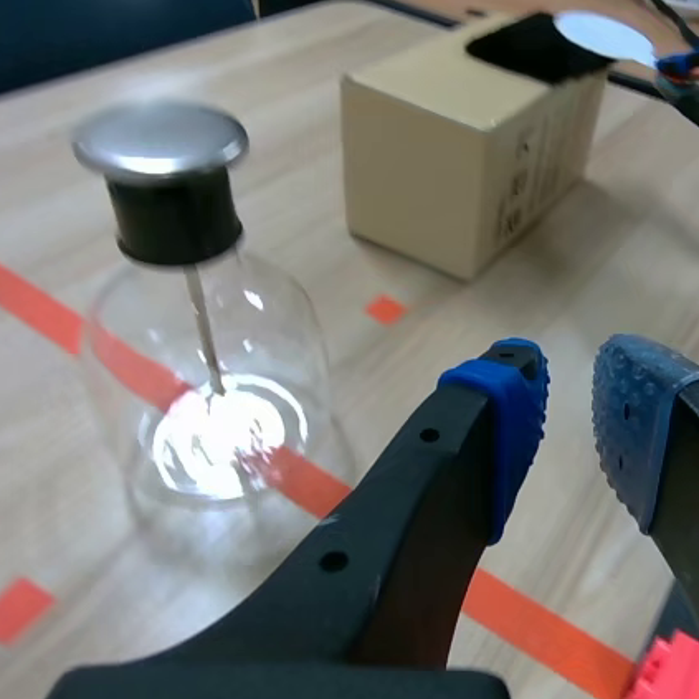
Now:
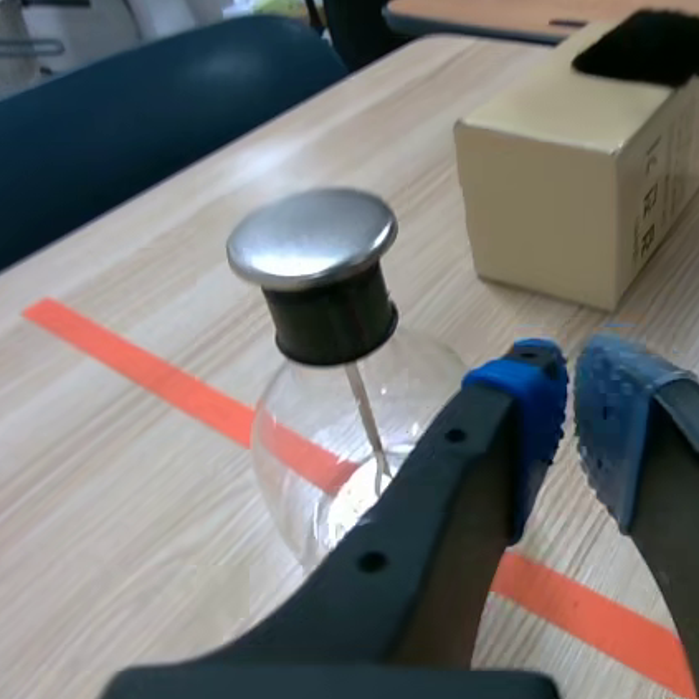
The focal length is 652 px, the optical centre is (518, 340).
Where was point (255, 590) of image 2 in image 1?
[69, 493]
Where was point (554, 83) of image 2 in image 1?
[444, 60]
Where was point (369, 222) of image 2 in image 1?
[222, 137]
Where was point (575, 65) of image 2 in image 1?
[468, 48]
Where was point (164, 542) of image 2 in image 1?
out of view
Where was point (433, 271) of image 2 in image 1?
[307, 222]
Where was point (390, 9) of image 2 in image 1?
out of view
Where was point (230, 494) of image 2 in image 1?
[57, 402]
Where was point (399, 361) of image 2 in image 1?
[239, 276]
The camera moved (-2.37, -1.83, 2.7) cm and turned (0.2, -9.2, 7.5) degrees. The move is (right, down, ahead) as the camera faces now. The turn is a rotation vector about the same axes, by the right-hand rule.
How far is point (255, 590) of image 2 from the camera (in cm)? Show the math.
Match in image 1: (69, 493)
Lens distortion: too large to triangulate
Depth by eye ~ 27.4 cm
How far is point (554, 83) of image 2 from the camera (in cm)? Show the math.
Match in image 1: (444, 60)
Lens distortion: small
With the camera's turn undone = (444, 60) rotated by (-0.2, 9.2, -7.5) degrees = (513, 70)
Disparity in x = 513 - 554 = -41 px
Pixels from centre = 513 - 518 = -5 px
Depth = (focal length * move right - pixels from centre * move ahead) / disparity = (652 * (-2.37) - (-5) * 2.7) / (-41) = (-1545.24 - (-13.5)) / (-41) = -1531.74 / (-41) = 37.4 cm
